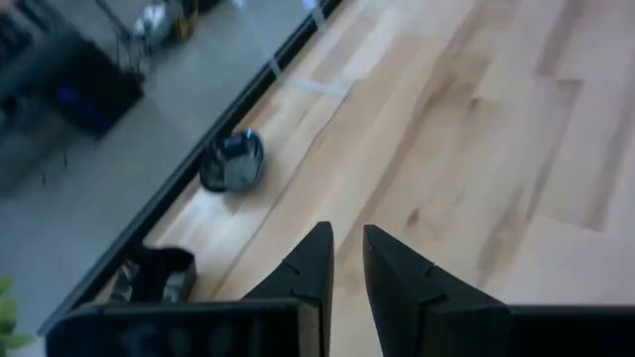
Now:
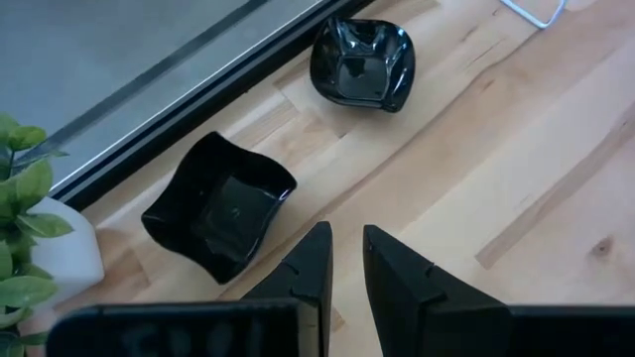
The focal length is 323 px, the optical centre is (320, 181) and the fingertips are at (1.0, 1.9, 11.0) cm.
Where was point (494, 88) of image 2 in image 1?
[325, 145]
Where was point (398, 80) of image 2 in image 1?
[259, 166]
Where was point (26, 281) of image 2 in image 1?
out of view
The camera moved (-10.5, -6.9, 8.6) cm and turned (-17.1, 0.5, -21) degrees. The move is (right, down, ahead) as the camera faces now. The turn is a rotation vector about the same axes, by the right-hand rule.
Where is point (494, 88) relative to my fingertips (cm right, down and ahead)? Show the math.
Same point in image 1: (325, 145)
Lens distortion: small
Corrected for the turn = (325, 145) rotated by (17.1, -0.5, 21) degrees = (355, 47)
Parallax in x = 355 − 494 = -139 px
Pixels from centre = 355 − 320 = 35 px
Depth = (focal length × move right − pixels from centre × move ahead) / parallax = (323 × (-10.5) − 35 × 8.6) / (-139) = (-3391.5 − 301) / (-139) = -3692.5 / (-139) = 26.6 cm
Right of the camera ≈ 14.6 cm
Down from the camera ≈ -7.7 cm
From the fingertips = (right, down, depth) − fingertips = (14.6, -7.7, 26.6) − (1.0, 1.9, 11.0) = (13.6, -9.6, 15.6) cm
Between the fingers? no
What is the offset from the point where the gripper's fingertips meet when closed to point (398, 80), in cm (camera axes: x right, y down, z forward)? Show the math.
Same point in image 1: (259, 166)
Lens distortion: small
Corrected for the turn = (259, 166) rotated by (17.1, -0.5, 21) degrees = (280, 43)
Parallax in x = 280 − 398 = -118 px
Pixels from centre = 280 − 320 = -40 px
Depth = (focal length × move right − pixels from centre × move ahead) / parallax = (323 × (-10.5) − (-40) × 8.6) / (-118) = (-3391.5 − (-344)) / (-118) = -3047.5 / (-118) = 25.8 cm
Right of the camera = (x − centre x) × depth / focal length = (398 − 320) × 25.8 / 323 = 6.2 cm
Down from the camera = (y − centre y) × depth / focal length = (80 − 181) × 25.8 / 323 = -8.1 cm
From the fingertips = (right, down, depth) − fingertips = (6.2, -8.1, 25.8) − (1.0, 1.9, 11.0) = (5.2, -10.0, 14.8) cm
Between the fingers? no
